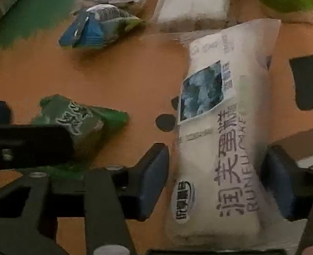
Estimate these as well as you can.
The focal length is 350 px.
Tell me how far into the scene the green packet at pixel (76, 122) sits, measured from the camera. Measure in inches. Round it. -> The depth is 7 in.
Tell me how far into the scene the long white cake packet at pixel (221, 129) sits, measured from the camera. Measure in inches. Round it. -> The depth is 5 in.
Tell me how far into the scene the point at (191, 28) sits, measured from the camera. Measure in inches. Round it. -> The depth is 9 in.
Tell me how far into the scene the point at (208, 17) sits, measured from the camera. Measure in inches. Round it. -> The depth is 8 in.
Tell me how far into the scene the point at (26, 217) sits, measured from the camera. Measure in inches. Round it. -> The depth is 3 in.
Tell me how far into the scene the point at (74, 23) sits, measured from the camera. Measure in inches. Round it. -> The depth is 9 in.
